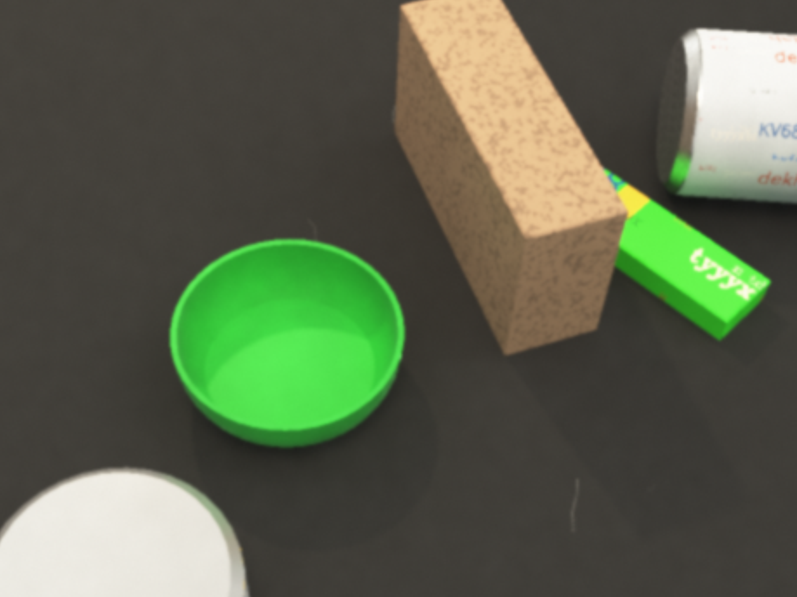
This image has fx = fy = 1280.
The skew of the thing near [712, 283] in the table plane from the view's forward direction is 49°.
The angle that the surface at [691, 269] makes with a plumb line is 90°.
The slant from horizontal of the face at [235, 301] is 57°.
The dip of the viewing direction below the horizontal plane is 53°.
